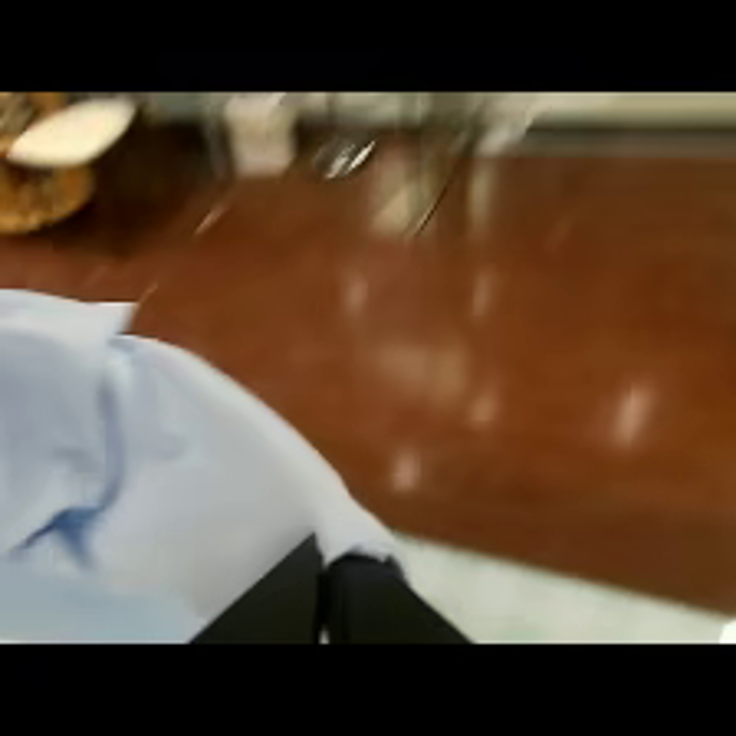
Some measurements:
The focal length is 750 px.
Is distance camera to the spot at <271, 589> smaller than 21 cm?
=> Yes.
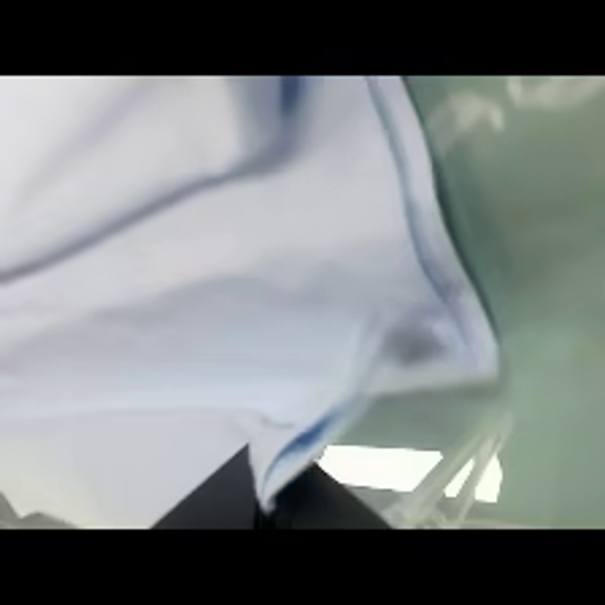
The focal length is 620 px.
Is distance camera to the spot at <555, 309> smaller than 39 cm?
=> Yes.
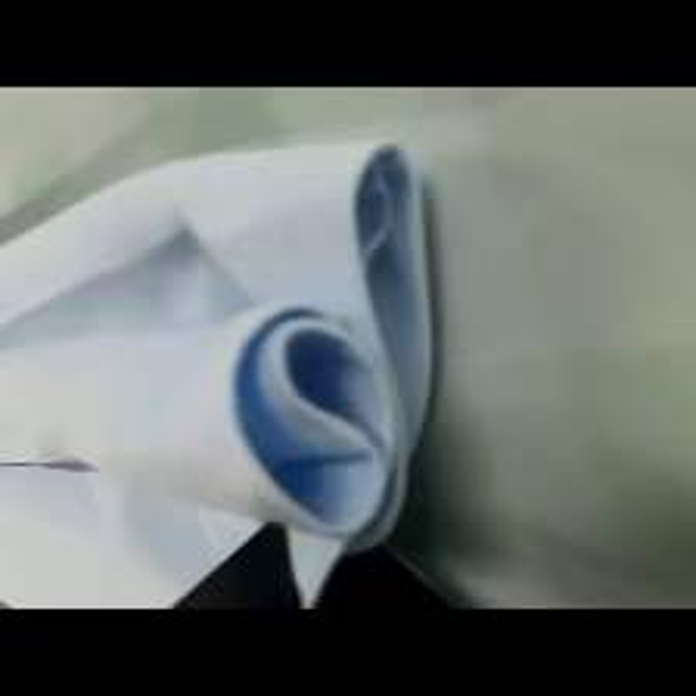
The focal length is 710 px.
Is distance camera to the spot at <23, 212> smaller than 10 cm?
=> No.
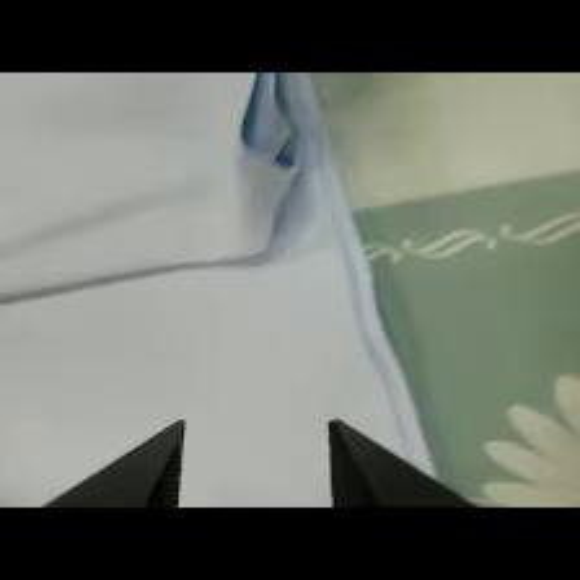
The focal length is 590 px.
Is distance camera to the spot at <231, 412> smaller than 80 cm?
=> Yes.
